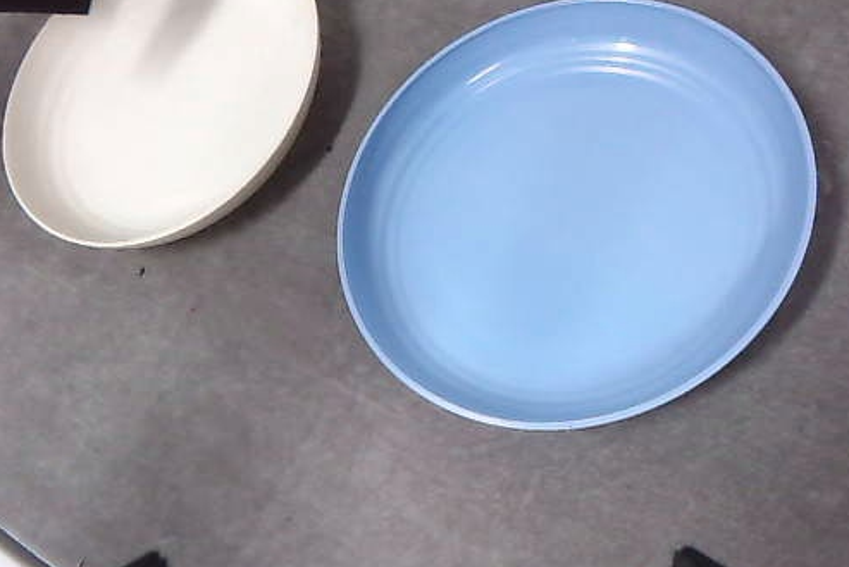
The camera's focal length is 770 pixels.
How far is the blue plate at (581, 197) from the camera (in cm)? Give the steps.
Physical size: about 19.7 cm
Edges: (341, 213), (813, 213)
Size in pixels = 813 - 341 = 472 px
Depth = focal length * physical size / size in pixels = 770 * 19.7 / 472 = 32.1 cm
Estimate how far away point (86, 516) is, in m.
0.391
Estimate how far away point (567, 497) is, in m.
0.321
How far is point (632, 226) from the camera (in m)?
0.338
